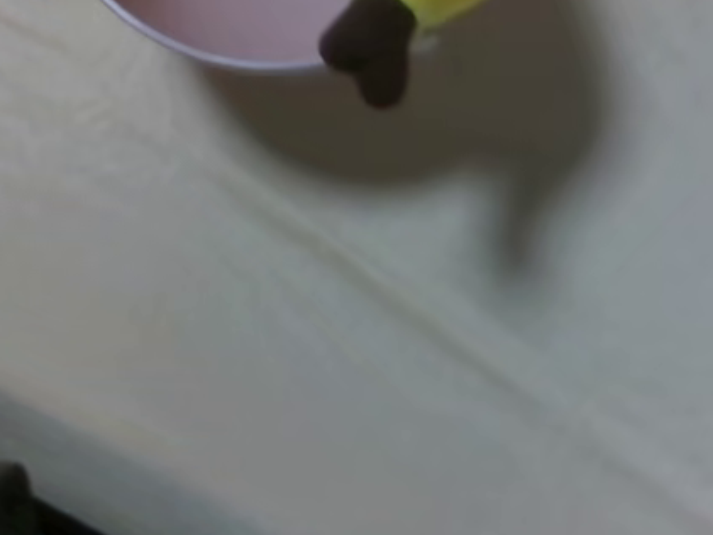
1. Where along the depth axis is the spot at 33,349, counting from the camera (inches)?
15.6 in from the camera.
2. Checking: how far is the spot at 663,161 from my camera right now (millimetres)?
I'd estimate 377 mm.
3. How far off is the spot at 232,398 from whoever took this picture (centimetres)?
The spot at 232,398 sits about 38.7 cm away.
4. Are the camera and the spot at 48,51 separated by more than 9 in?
Yes
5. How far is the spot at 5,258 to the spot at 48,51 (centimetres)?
It comes to 8.0 cm.
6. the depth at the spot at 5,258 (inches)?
The spot at 5,258 sits about 15.7 in away.
